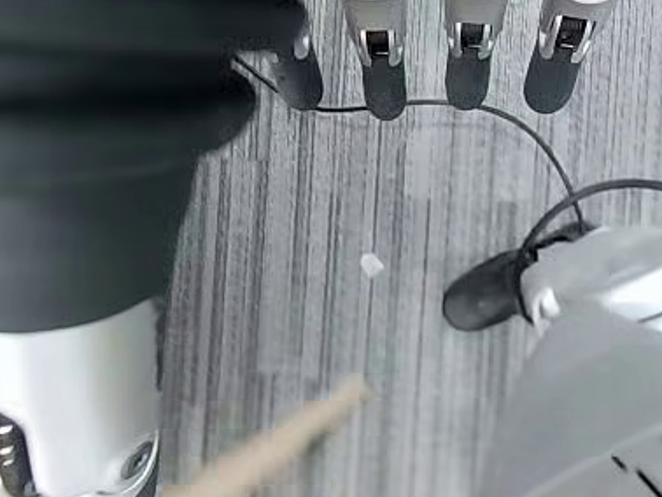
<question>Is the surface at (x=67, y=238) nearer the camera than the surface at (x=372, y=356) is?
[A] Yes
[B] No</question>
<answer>A</answer>
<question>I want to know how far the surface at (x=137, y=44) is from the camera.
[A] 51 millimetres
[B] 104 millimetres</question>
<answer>A</answer>
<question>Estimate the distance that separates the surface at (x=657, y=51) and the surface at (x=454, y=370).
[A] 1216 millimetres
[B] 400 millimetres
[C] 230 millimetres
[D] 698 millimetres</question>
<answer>B</answer>
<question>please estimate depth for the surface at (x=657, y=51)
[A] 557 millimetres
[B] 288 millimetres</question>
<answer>A</answer>
